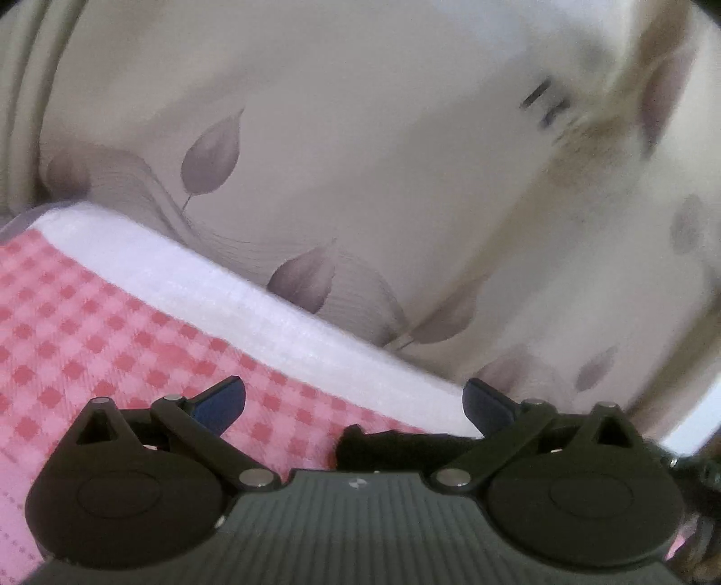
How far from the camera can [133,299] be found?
21.6 cm

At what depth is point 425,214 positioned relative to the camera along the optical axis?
28.6cm

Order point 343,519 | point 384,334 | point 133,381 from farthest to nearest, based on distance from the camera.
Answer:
point 384,334 → point 133,381 → point 343,519

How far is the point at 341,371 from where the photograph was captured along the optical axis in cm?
29.4

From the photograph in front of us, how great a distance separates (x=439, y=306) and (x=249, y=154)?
226 mm

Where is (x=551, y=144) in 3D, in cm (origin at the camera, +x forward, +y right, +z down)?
(24.5, 17.5, -14.2)

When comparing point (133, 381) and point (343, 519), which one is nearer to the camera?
point (343, 519)

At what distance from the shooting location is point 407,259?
0.307 metres

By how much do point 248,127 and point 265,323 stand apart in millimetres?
173

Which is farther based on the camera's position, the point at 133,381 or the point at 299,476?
the point at 133,381

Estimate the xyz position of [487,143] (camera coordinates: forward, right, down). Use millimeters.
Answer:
(253, 111, -136)

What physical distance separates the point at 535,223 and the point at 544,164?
2.26 inches

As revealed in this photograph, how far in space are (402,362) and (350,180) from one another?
190 mm

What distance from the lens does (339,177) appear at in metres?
0.273

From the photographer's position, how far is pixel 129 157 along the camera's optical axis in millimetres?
240

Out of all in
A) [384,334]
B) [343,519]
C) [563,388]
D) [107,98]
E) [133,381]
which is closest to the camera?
[343,519]

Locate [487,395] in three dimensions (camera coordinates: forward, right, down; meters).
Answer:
(0.119, 0.049, 0.037)

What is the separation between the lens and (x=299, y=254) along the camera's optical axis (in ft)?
1.010

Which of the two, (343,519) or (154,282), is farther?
(154,282)

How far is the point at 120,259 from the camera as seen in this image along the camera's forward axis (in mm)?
237

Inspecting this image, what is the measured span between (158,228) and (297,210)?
0.148m

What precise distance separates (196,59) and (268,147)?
10.8 centimetres

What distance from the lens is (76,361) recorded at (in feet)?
0.485
